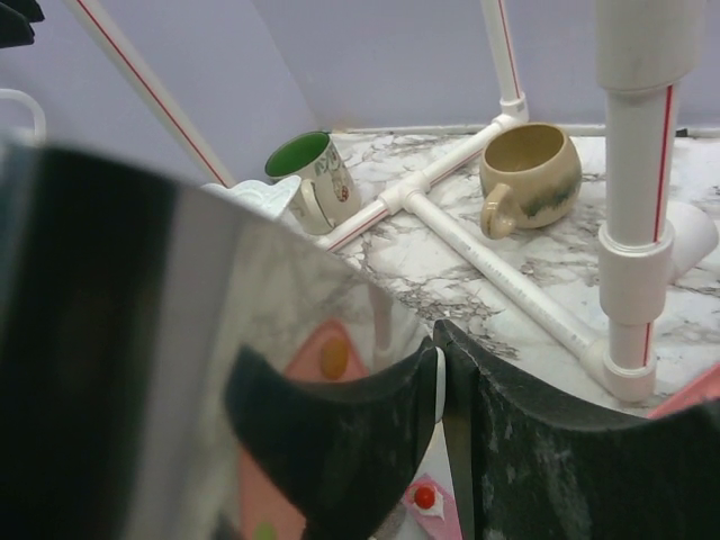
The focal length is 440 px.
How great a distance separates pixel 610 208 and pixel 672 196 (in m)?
0.304

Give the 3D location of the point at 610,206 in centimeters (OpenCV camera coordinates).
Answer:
(12.0, -3.2, 21.2)

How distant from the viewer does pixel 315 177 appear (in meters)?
0.582

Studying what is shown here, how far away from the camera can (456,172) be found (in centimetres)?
61.6

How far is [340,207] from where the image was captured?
0.625 metres

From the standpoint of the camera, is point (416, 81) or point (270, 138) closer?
point (416, 81)

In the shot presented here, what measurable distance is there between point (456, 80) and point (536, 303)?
0.401m

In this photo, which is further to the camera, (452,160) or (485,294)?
(452,160)

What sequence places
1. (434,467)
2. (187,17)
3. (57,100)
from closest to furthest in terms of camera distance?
(434,467), (57,100), (187,17)

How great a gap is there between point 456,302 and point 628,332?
0.686ft

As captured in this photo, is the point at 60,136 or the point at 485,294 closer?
the point at 485,294

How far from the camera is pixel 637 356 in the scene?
285 millimetres

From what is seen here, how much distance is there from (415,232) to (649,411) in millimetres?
325

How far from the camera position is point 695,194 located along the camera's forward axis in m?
0.433

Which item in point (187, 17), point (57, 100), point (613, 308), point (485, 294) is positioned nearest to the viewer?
point (613, 308)

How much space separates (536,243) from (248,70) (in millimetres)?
600

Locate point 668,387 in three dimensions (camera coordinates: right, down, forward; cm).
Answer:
(23.0, 8.6, 32.8)

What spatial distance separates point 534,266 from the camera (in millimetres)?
455

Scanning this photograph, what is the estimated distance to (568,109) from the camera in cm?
58.0

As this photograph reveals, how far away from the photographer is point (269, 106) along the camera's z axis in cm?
83.1

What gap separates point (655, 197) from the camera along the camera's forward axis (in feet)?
0.632

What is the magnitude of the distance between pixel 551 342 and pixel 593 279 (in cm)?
7.9

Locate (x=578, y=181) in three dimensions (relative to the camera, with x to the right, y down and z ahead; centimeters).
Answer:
(21.7, -9.2, 44.2)
